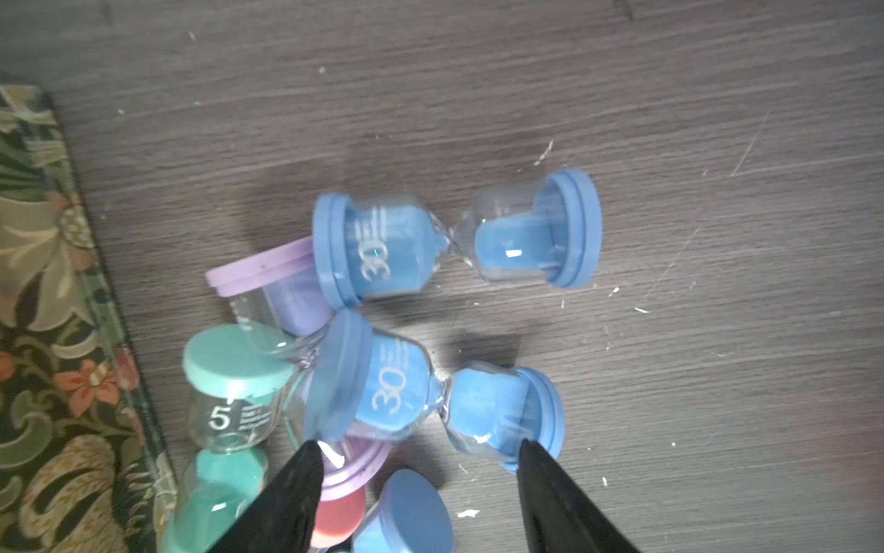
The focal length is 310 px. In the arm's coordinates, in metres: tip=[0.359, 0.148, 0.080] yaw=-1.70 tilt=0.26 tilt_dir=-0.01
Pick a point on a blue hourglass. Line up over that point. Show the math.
Blue hourglass: pixel (397, 387)
Going straight down, the gripper lands at: (435, 394)
Error right in the image: about -0.014 m
Error up in the image: about 0.008 m
Image right, in the arm's axes = (cos(yaw), sin(yaw)) = (cos(-1.70), sin(-1.70)) = (-0.129, -0.992)
Image up, in the arm's axes = (-sin(yaw), cos(yaw)) = (0.992, -0.129)
Move = error right * image right + error up * image up = -0.014 * (-0.129, -0.992) + 0.008 * (0.992, -0.129) = (0.010, 0.013) m
New position = tip + move = (0.359, 0.148) + (0.010, 0.013) = (0.369, 0.161) m
Distance to move = sqrt(0.010^2 + 0.013^2) = 0.016 m
Lined up to begin with (within 0.02 m)? 0.016 < 0.02, so yes
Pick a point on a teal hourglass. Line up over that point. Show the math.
Teal hourglass: pixel (229, 412)
Going straight down, the gripper lands at: (435, 394)
Error right in the image: about -0.089 m
Error up in the image: about -0.013 m
Image right, in the arm's axes = (cos(yaw), sin(yaw)) = (cos(-1.70), sin(-1.70)) = (-0.129, -0.992)
Image up, in the arm's axes = (-sin(yaw), cos(yaw)) = (0.992, -0.129)
Move = error right * image right + error up * image up = -0.089 * (-0.129, -0.992) + (-0.013) * (0.992, -0.129) = (-0.001, 0.090) m
New position = tip + move = (0.359, 0.148) + (-0.001, 0.090) = (0.358, 0.238) m
Distance to move = sqrt((-0.001)^2 + 0.090^2) = 0.090 m
Lined up to begin with (within 0.02 m)? 0.090 >= 0.02, so no
